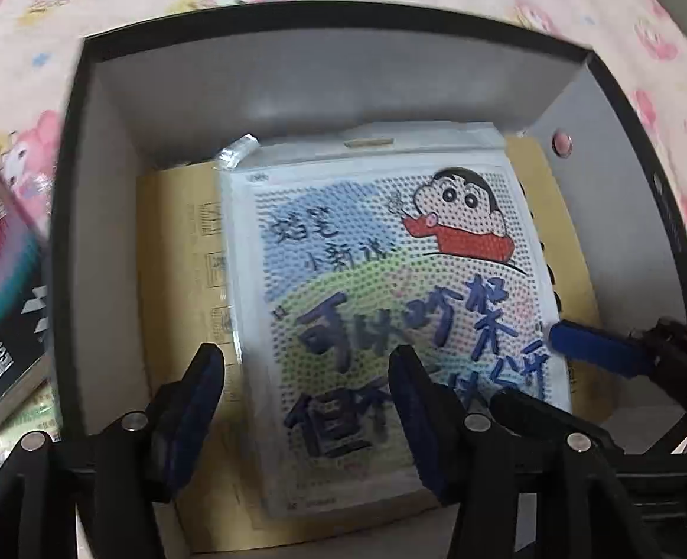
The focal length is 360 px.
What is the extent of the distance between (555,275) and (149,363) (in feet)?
0.763

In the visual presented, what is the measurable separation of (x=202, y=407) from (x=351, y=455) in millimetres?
85

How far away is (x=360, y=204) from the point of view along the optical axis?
0.174 m

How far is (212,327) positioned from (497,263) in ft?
0.482

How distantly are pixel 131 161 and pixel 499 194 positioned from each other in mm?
204

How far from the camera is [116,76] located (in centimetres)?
11.4

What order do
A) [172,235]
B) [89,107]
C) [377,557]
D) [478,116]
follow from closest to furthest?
[89,107], [377,557], [172,235], [478,116]

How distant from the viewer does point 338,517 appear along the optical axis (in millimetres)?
152

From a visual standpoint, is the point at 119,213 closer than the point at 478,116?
Yes

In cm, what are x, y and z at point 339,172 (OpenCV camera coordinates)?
(-0.1, -5.3, 17.6)

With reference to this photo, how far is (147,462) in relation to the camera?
6.3 cm

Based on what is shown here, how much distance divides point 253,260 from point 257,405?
0.216 ft

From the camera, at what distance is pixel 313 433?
0.493 feet

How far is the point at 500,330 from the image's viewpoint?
0.565ft

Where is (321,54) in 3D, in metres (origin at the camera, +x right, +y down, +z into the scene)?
(-0.008, -0.101, 0.141)

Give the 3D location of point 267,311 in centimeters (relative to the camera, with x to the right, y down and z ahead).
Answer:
(-3.4, 1.4, 15.8)

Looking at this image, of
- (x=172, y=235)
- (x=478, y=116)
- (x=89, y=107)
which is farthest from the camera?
(x=478, y=116)

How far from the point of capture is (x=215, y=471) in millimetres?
146

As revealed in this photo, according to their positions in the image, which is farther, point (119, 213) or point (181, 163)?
point (181, 163)

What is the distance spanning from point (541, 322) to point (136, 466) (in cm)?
19.3

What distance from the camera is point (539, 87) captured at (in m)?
0.184

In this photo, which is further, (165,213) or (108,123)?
(165,213)

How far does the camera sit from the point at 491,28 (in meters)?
0.137
